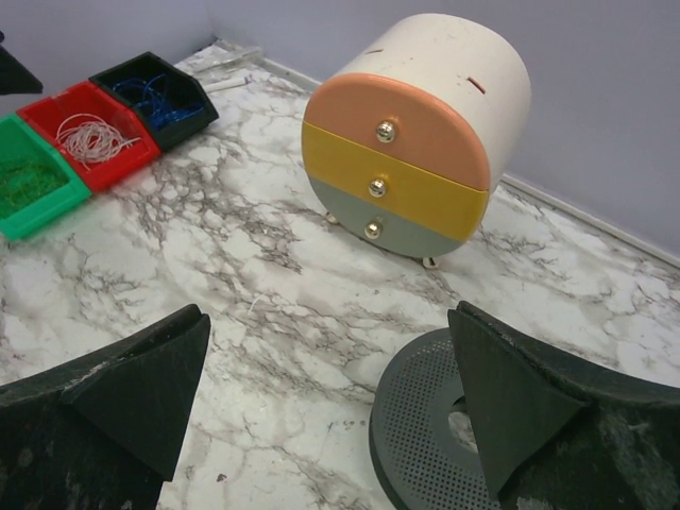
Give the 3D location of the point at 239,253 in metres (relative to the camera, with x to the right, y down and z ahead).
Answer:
(-0.145, -0.006, 0.582)

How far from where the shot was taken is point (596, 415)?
0.204 ft

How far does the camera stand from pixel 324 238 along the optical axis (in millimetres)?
600

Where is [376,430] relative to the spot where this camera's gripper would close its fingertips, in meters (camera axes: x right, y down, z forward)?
(0.037, 0.141, 0.236)

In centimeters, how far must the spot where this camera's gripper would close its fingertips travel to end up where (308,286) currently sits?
40.7

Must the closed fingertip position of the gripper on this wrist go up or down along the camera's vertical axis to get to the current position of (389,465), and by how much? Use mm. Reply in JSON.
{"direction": "down", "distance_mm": 165}

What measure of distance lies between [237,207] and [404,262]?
0.866 feet

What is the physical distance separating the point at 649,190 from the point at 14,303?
0.858m

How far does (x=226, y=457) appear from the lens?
432mm

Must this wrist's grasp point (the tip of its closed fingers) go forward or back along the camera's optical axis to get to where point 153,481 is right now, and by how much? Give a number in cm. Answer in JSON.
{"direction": "back", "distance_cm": 4.1}

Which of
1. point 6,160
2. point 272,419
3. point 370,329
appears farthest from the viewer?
point 6,160

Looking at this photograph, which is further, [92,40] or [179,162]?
[92,40]

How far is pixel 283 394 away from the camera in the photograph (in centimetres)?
47.0

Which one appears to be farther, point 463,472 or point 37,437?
point 463,472

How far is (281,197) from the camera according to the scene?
2.119 feet

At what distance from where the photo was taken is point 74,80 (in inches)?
30.41

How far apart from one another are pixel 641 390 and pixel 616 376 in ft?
0.044

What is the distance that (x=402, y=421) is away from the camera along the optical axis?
39.0cm

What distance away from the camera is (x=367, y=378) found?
482 mm

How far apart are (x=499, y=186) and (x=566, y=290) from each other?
0.657 feet

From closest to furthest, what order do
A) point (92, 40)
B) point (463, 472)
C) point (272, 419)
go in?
point (463, 472) < point (272, 419) < point (92, 40)

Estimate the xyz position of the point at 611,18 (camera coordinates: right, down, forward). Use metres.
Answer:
(0.303, -0.270, 0.464)

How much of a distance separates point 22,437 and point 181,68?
933mm

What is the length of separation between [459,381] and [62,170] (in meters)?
0.614

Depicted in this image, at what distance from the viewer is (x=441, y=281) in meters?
0.561

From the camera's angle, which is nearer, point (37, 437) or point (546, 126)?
point (37, 437)

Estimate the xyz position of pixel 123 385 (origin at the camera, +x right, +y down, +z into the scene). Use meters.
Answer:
(-0.050, 0.029, 0.094)
